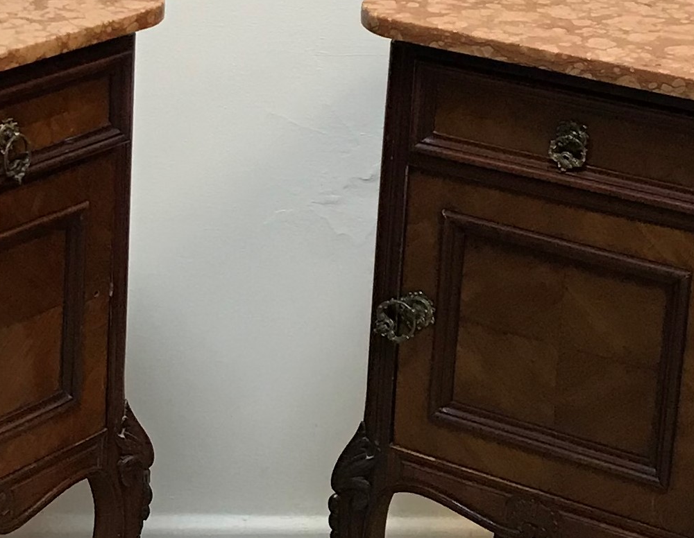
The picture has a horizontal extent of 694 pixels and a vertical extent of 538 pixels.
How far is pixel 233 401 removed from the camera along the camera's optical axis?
2.37 metres

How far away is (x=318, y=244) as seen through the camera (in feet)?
7.57

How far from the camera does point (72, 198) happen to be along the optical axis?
1.74m

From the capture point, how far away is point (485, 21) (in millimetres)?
1708

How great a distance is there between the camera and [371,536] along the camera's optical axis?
1.93 meters

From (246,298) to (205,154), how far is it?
0.19m

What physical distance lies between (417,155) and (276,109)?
509 mm

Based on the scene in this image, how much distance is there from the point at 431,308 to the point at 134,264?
0.59m

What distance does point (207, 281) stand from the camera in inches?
90.7

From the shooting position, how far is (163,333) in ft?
7.60

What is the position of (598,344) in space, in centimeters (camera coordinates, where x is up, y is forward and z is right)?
(-7, 174, 23)

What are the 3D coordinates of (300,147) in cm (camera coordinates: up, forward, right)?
(14, 226, -6)

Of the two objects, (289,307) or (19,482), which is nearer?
(19,482)

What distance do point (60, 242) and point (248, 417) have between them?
68cm

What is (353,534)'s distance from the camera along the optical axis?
193cm

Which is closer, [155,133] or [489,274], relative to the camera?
[489,274]

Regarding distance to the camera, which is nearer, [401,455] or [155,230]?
[401,455]

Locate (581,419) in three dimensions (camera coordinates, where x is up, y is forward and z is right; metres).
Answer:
(-0.14, 1.77, 0.22)

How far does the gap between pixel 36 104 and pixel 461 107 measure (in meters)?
0.38

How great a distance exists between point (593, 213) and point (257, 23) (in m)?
0.64

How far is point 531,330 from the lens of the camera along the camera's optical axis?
177cm
